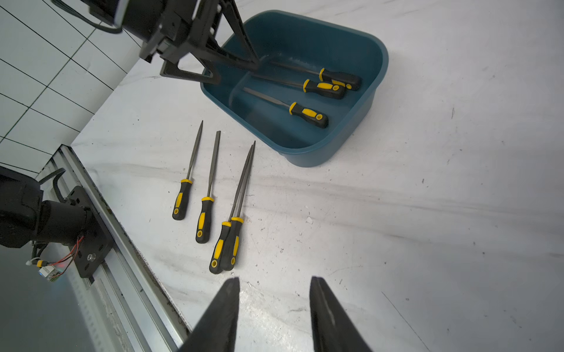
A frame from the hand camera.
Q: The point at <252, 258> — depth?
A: about 24.9 cm
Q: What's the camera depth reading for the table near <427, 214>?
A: about 20.2 cm
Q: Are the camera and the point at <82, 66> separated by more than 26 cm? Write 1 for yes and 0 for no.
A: 1
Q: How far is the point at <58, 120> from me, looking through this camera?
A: about 50.9 cm
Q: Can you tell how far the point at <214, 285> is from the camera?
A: about 25.3 cm
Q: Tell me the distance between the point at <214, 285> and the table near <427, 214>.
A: about 25.8 cm
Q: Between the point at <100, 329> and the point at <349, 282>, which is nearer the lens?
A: the point at <349, 282>
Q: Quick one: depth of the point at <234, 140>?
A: about 33.1 cm
